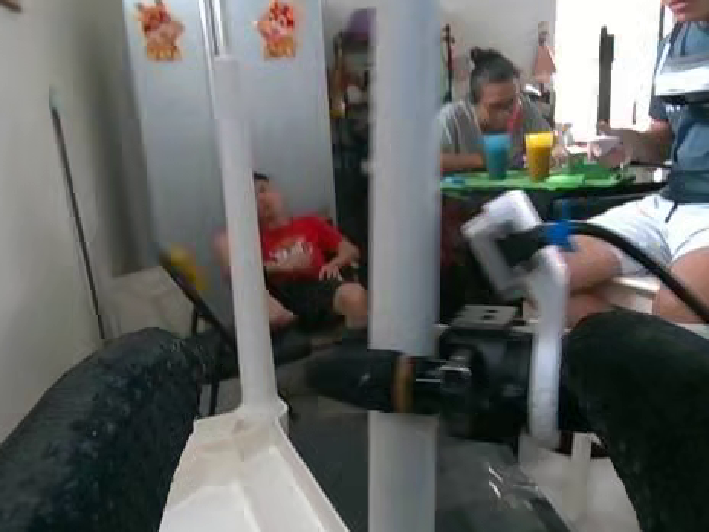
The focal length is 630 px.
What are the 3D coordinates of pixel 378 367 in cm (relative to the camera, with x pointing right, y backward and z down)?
(1.0, -25.9, 4.2)

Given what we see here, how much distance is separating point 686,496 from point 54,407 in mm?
75

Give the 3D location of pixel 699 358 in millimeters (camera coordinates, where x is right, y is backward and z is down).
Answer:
(44, -79, 12)

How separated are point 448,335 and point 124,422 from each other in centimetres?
21.2

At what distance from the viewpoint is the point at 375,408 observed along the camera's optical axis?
26.5 centimetres

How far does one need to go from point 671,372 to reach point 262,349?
1.637 ft

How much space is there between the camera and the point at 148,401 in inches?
3.04

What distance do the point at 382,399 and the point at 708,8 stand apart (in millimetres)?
1072

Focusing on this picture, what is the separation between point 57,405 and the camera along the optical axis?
0.07m

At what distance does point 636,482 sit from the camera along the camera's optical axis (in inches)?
3.19

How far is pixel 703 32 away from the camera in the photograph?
1056 millimetres

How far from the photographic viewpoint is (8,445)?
0.07m

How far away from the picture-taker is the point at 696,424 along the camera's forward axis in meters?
0.07

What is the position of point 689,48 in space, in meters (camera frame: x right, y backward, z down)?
(0.568, -1.069, -0.368)

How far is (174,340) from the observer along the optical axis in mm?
94

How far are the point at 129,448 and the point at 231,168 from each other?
50.1cm

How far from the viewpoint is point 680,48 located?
1.08 meters
